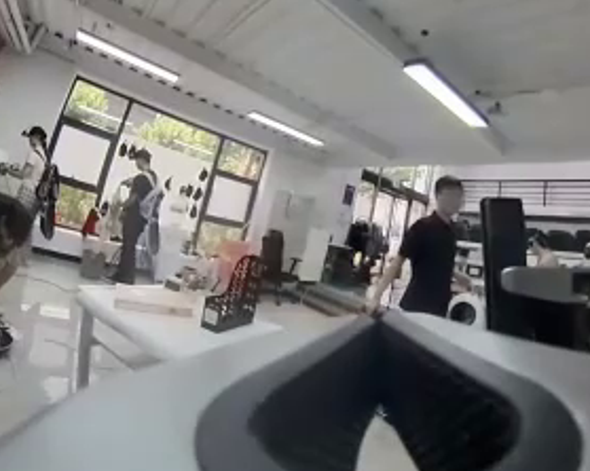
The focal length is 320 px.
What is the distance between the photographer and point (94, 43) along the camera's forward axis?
281.6 cm

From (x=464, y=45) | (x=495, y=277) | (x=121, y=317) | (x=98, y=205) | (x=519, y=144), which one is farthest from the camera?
(x=98, y=205)

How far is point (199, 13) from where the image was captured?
250.7 centimetres

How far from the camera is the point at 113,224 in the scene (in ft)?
15.26

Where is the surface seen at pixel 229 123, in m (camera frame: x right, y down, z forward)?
(-1.158, -1.840, 5.221)

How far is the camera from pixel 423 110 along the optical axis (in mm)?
3291

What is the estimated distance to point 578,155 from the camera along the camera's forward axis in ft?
9.00

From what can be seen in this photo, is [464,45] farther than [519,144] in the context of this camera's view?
No

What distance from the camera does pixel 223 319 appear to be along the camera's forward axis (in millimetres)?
1360

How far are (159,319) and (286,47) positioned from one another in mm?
2607

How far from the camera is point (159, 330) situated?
3.948 feet

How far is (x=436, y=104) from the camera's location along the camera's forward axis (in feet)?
9.97

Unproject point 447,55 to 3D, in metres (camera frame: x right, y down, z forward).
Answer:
(1.238, -1.486, 2.154)

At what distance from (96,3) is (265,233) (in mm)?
3911

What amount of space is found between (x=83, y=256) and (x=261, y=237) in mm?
2594

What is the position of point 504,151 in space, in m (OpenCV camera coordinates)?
(2.723, -1.030, 3.469)

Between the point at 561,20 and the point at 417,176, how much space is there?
3564mm

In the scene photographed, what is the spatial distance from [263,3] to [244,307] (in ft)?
7.35

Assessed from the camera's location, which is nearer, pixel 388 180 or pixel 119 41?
pixel 119 41

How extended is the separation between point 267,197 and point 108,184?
8.213ft

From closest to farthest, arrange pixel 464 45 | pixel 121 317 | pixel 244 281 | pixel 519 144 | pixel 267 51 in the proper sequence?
1. pixel 121 317
2. pixel 244 281
3. pixel 464 45
4. pixel 267 51
5. pixel 519 144

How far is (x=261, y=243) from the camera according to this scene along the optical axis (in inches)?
212.54

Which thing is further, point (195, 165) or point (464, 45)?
point (195, 165)
